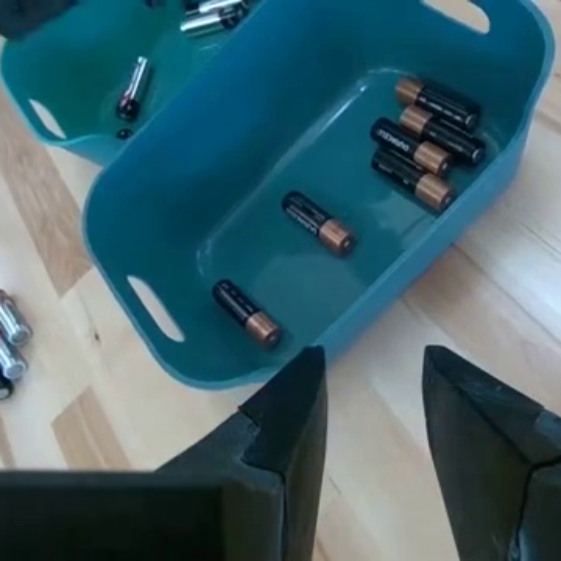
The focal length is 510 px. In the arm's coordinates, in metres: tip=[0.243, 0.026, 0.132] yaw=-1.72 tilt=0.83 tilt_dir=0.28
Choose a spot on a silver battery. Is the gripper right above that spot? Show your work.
Silver battery: at (2, 306)
Going straight down, the gripper lands at: (473, 431)
Gap right in the image: about -0.312 m
Gap up in the image: about 0.094 m
Image right, in the arm's axes = (cos(yaw), sin(yaw)) = (cos(-1.72), sin(-1.72)) = (-0.149, -0.989)
Image up, in the arm's axes = (-sin(yaw), cos(yaw)) = (0.989, -0.149)
Move = gap right * image right + gap up * image up = -0.312 * (-0.149, -0.989) + 0.094 * (0.989, -0.149) = (0.139, 0.295) m
Target = tip + move = (0.243, 0.026) + (0.139, 0.295) = (0.382, 0.321) m
Distance to move = sqrt(0.139^2 + 0.295^2) = 0.326 m
Lined up (within 0.02 m)? 0.326 >= 0.02, so no
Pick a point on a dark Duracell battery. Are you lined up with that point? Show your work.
Dark Duracell battery: at (251, 318)
Going straight down, the gripper lands at: (473, 431)
Gap right in the image: about -0.107 m
Gap up in the image: about 0.061 m
Image right, in the arm's axes = (cos(yaw), sin(yaw)) = (cos(-1.72), sin(-1.72)) = (-0.149, -0.989)
Image up, in the arm's axes = (-sin(yaw), cos(yaw)) = (0.989, -0.149)
Move = gap right * image right + gap up * image up = -0.107 * (-0.149, -0.989) + 0.061 * (0.989, -0.149) = (0.076, 0.097) m
Target = tip + move = (0.243, 0.026) + (0.076, 0.097) = (0.319, 0.123) m
Distance to move = sqrt(0.076^2 + 0.097^2) = 0.123 m
Lined up (within 0.02 m)? 0.123 >= 0.02, so no
